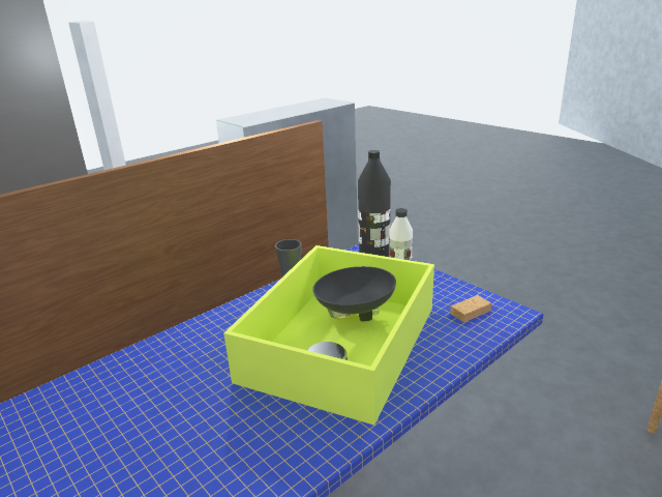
Of the bottle at (x=373, y=207) and the bowl at (x=355, y=289), the lower depth value goes to the bowl.
Looking through the camera, the box at (x=471, y=309) is about 1.192 m away.
Out of the spot at (x=339, y=240) and the spot at (x=280, y=339), the one further from the camera is the spot at (x=339, y=240).
The camera's distance to the spot at (x=427, y=436) is greater than its distance to the spot at (x=389, y=328) by 0.675 m.
From the viewpoint of this photo, the spot at (x=473, y=369) is 1.041 m away.
The camera is separated from the spot at (x=280, y=308) by 1.156 m.
